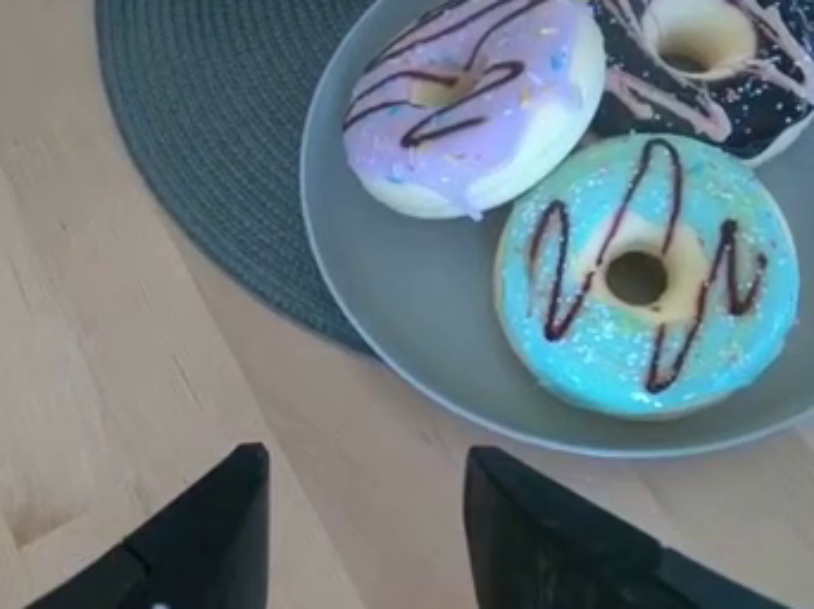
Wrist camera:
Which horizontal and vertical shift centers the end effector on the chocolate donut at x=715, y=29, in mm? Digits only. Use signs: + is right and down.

[120, -70]

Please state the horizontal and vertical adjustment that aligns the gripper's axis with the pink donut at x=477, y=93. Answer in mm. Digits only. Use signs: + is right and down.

[39, -51]

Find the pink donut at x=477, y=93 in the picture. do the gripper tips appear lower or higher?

lower

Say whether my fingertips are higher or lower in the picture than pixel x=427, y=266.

lower

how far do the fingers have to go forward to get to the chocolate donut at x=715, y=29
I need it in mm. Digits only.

172

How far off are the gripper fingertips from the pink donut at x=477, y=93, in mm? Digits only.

154

